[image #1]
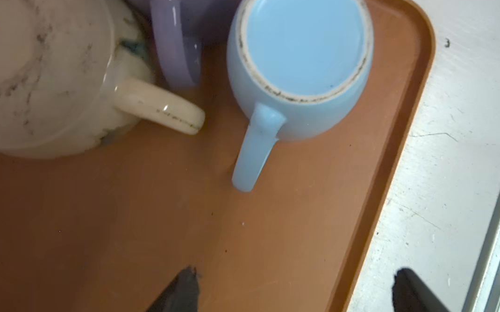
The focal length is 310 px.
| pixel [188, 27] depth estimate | 18.2 cm. |
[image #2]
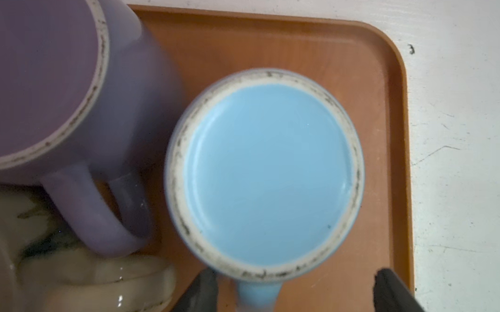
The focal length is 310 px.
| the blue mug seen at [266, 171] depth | 9.5 cm. |
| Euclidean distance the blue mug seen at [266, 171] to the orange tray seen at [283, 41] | 12.5 cm. |
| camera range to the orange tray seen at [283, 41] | 19.4 cm. |
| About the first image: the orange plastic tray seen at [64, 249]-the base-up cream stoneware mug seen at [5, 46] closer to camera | The base-up cream stoneware mug. |
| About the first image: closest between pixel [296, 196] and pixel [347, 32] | Pixel [347, 32]. |
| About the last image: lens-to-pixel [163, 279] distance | 15.4 cm. |
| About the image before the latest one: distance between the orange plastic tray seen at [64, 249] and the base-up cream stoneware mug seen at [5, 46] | 13.9 cm. |
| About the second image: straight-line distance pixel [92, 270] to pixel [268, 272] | 8.9 cm. |
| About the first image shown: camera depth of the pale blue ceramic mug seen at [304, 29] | 12.4 cm. |
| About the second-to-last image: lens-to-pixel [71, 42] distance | 15.1 cm. |
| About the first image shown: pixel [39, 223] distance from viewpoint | 24.3 cm. |
